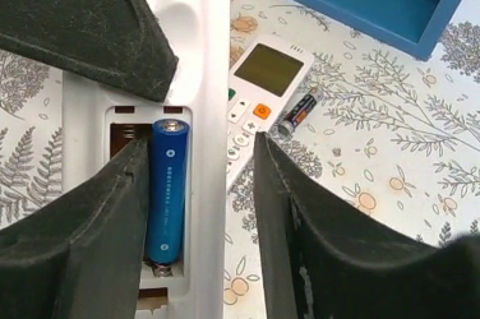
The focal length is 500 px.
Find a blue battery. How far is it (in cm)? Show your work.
Pixel: (171, 132)
Edge pixels: (163, 275), (171, 119)
Size in pixels = sqrt((171 - 163)^2 + (275 - 119)^2) = 156 px
Physical size ≈ 4.5 cm
Depth = focal length * physical size / size in pixels = 500 * 4.5 / 156 = 14.4 cm
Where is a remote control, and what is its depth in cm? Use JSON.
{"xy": [267, 74], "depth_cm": 33.9}
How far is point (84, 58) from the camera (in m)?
0.128
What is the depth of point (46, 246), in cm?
7.2
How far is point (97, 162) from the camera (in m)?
0.139
